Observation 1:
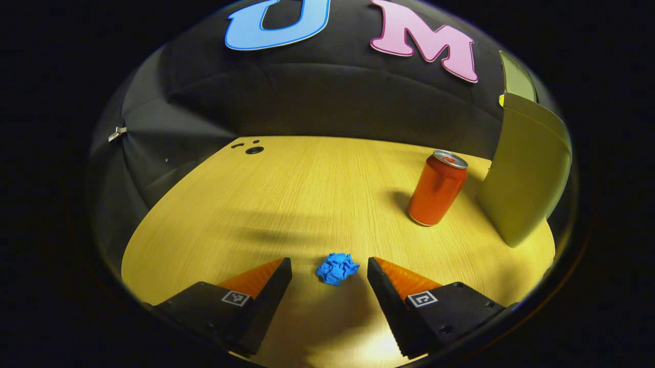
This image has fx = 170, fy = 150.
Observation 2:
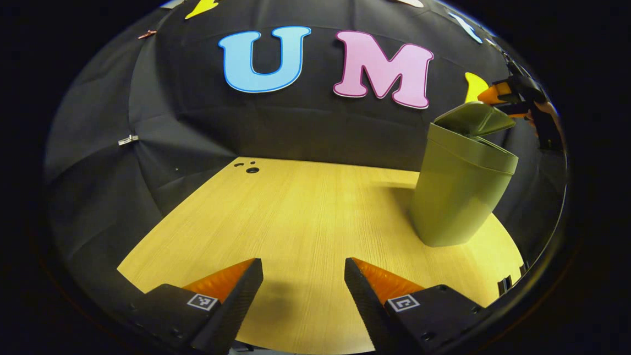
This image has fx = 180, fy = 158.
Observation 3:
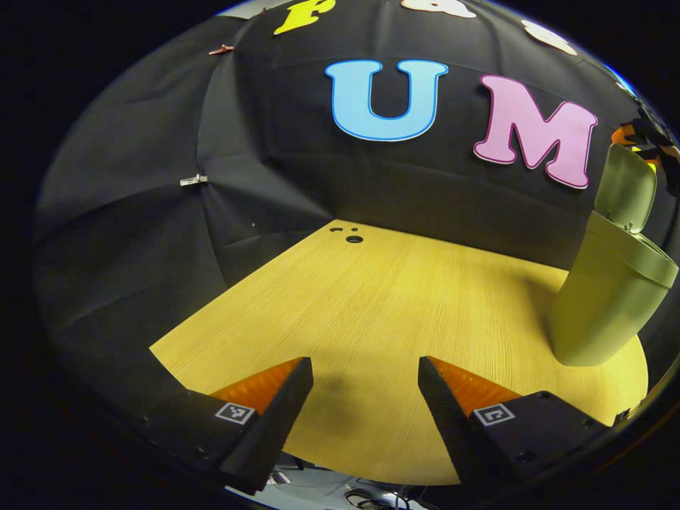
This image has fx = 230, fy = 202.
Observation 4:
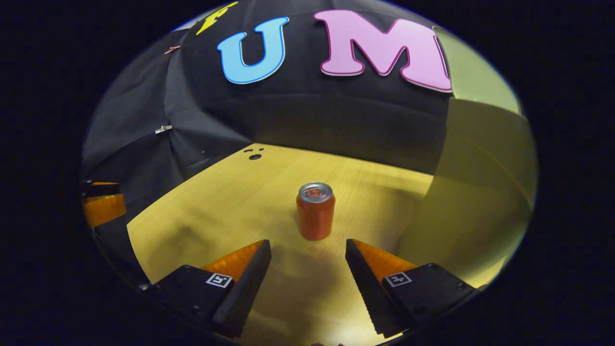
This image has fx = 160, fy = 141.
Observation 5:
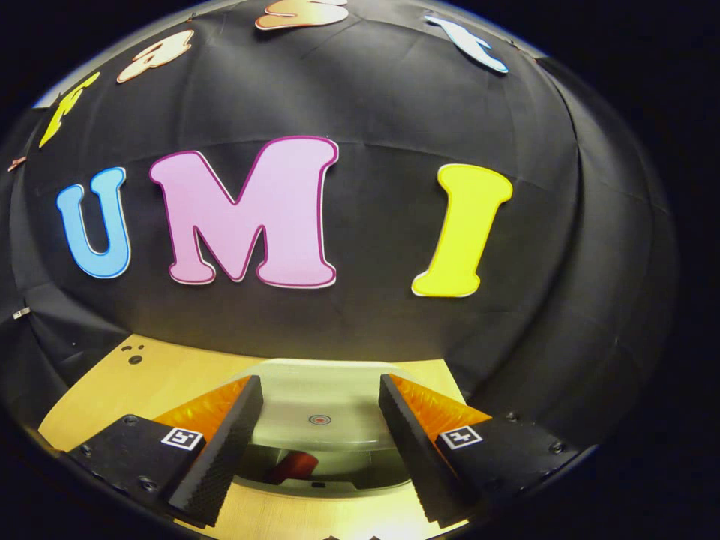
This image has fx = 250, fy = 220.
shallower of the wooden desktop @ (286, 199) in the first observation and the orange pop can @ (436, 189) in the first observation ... The orange pop can.
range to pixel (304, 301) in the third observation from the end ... 44.0 centimeters.
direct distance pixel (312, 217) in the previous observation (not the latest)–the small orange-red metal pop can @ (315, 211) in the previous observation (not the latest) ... 1.7 centimeters.
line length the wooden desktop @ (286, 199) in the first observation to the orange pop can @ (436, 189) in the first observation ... 22.3 centimeters.
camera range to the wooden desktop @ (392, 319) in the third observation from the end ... 39.4 centimeters.
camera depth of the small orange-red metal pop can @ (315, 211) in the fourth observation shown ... 22.9 centimeters.
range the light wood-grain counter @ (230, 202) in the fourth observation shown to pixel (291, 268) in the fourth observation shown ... 26.2 centimeters.
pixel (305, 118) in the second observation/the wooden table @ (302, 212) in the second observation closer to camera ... The wooden table @ (302, 212) in the second observation.
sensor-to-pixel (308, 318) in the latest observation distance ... 49.6 centimeters.
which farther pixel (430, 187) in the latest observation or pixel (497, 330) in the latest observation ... Pixel (497, 330) in the latest observation.
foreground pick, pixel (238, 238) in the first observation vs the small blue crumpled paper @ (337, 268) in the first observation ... The small blue crumpled paper @ (337, 268) in the first observation.
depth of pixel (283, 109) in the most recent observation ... 28.7 centimeters.
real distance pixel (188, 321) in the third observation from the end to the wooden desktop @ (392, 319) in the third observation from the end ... 39.9 centimeters.
